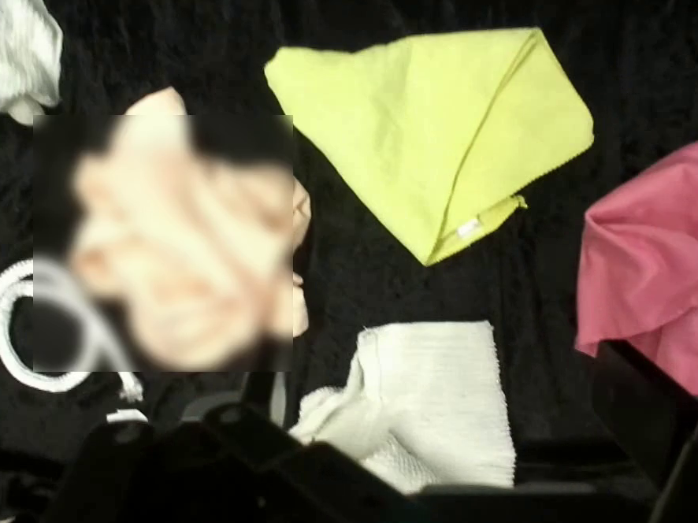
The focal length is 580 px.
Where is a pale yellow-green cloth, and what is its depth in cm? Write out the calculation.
Pixel: (443, 115)
Endpoints: (343, 179), (513, 29)
Size in pixels = √((513 − 343)² + (179 − 29)²) = 227 px
True size ≈ 15.5 cm
Distance = focal length × true size ÷ size in pixels = 580 × 15.5 ÷ 227 = 39.6 cm
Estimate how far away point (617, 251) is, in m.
0.370
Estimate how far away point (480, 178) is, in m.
0.417
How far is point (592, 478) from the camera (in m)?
0.439
